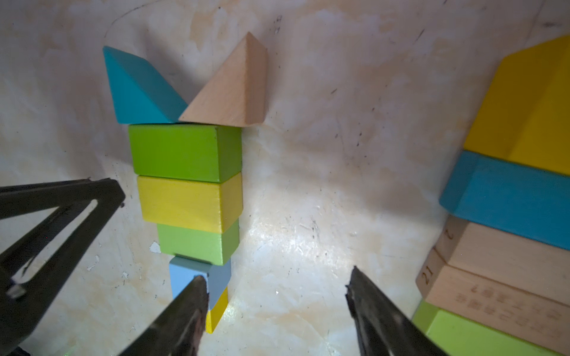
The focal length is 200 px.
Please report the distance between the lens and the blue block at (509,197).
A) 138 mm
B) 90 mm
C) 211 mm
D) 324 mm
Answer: B
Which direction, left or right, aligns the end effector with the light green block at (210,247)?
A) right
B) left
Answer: B
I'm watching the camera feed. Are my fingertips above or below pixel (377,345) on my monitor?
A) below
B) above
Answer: B
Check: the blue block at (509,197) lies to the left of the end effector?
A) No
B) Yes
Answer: A
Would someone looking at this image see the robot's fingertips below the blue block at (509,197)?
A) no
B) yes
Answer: B
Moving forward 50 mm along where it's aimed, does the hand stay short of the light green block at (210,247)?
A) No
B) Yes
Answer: A
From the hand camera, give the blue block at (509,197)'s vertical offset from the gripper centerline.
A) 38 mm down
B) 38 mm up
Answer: B
